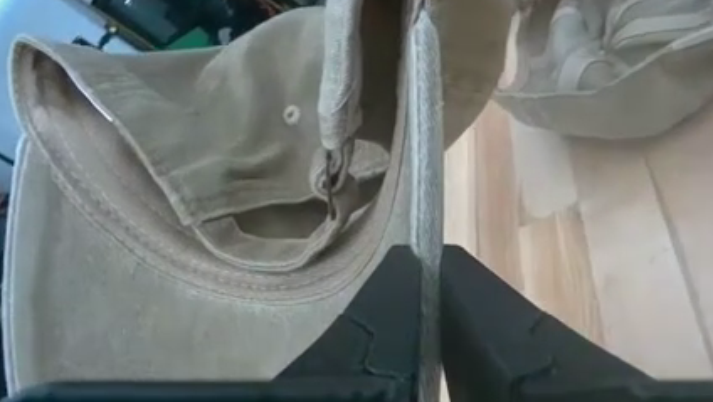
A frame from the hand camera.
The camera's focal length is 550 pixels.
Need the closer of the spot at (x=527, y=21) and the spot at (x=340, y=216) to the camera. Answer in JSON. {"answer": "spot at (x=340, y=216)"}
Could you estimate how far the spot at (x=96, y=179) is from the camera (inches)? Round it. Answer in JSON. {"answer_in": 8}
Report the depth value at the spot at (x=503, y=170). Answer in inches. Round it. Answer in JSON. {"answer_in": 16}
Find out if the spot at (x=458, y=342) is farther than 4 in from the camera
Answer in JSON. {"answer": false}
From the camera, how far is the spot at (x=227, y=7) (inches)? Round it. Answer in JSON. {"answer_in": 171}
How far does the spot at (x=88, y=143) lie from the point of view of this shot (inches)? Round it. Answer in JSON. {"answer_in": 8}
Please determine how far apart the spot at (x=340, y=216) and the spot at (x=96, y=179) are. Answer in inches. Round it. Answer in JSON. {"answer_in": 4}
